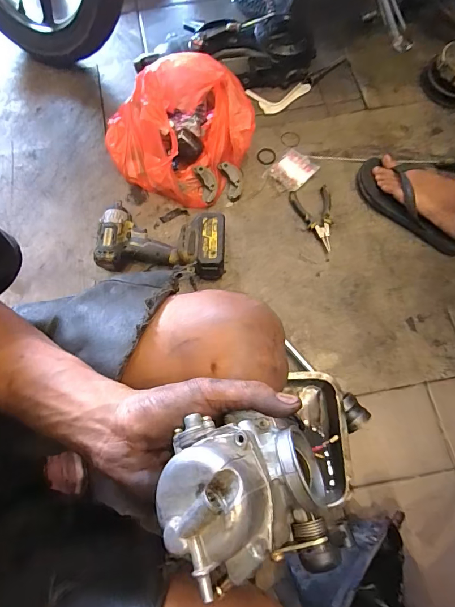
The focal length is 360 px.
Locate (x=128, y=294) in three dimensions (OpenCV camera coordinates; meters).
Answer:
(-0.101, -0.010, 0.357)

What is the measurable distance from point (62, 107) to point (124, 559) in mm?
962

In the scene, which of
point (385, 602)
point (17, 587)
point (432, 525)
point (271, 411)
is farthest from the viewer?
point (432, 525)

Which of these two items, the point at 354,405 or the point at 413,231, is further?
the point at 413,231

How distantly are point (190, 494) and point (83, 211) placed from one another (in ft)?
2.407

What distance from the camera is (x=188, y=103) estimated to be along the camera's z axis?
0.800 metres

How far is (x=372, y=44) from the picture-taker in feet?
3.136

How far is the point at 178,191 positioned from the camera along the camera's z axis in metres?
0.786

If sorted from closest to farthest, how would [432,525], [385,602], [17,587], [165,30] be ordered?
1. [17,587]
2. [385,602]
3. [432,525]
4. [165,30]

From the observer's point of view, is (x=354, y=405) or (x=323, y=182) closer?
(x=354, y=405)

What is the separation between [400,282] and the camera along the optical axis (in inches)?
30.78

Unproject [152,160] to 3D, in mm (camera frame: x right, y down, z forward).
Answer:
(-151, -283, 703)

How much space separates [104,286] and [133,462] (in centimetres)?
19.1

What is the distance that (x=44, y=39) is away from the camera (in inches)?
33.23

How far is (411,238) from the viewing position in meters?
0.820

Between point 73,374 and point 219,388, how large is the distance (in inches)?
4.61

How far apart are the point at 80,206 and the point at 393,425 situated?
770 millimetres

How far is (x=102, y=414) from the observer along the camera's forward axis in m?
0.245

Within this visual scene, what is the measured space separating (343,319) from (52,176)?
70.9cm

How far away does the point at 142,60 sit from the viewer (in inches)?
33.89

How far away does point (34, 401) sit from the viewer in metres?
0.261

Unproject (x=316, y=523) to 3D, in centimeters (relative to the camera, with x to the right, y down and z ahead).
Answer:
(4.6, 11.7, 20.1)

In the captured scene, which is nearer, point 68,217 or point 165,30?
point 68,217
